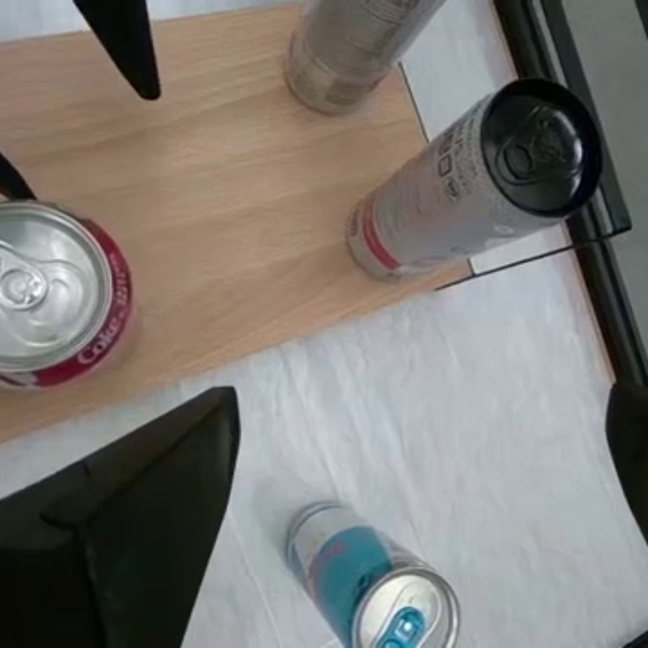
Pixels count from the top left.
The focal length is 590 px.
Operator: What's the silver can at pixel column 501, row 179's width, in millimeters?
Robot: It measures about 53 millimeters.
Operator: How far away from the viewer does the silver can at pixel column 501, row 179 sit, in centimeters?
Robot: Somewhere near 21.2 centimeters.
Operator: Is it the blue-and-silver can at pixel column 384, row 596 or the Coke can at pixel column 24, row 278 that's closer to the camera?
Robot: The Coke can, it seems.
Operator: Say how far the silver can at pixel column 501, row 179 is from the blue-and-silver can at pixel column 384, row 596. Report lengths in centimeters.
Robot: 18.0 centimeters or so.
